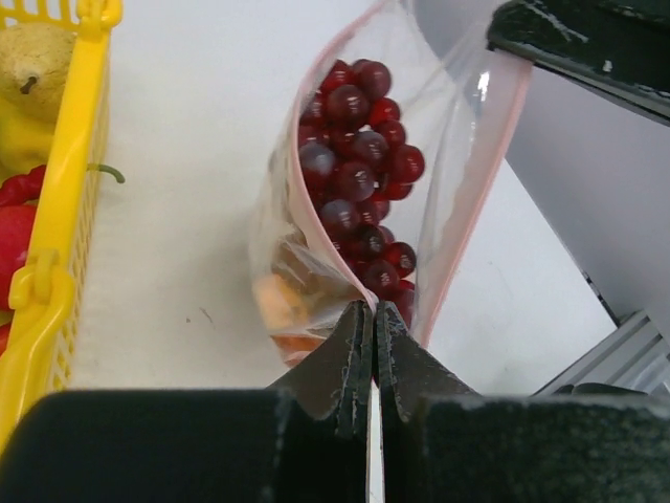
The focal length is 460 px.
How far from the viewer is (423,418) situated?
0.034 metres

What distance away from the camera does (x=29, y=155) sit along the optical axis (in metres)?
0.397

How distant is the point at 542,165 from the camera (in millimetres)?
684

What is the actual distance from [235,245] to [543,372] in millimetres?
391

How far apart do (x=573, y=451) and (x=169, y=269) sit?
458 millimetres

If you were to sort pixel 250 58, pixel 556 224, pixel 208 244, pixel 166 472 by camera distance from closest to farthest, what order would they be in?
1. pixel 166 472
2. pixel 208 244
3. pixel 250 58
4. pixel 556 224

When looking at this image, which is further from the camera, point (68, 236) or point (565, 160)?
point (565, 160)

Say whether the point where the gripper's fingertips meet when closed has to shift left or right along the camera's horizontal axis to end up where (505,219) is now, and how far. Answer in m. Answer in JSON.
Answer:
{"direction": "right", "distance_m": 0.227}

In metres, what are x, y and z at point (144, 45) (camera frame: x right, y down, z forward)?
(-0.225, -0.244, 0.563)

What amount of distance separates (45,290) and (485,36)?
195 millimetres

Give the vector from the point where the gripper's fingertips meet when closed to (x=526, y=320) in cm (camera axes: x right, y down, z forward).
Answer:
(22.9, 6.8, 40.8)

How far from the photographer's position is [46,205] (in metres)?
0.205

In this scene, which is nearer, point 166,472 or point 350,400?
point 166,472

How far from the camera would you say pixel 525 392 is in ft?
1.678

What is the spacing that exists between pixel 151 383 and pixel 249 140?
290mm

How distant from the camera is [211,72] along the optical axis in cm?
58.0

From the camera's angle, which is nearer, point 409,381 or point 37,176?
point 409,381

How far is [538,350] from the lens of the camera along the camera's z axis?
0.542 meters

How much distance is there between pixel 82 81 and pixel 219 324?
25.8 centimetres

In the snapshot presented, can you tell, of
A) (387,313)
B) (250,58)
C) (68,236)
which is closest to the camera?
(387,313)

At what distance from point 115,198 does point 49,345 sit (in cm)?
32.2

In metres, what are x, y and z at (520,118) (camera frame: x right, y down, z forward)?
(0.291, -0.208, 0.690)

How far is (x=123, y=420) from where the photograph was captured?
35 millimetres

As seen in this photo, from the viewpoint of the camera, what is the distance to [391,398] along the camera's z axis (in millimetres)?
73

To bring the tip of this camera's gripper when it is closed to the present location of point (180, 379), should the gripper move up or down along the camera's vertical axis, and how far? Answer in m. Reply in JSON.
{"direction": "down", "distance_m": 0.093}

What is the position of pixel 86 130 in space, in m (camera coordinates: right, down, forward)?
(-0.117, -0.057, 0.227)

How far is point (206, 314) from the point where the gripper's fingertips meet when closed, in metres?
0.327
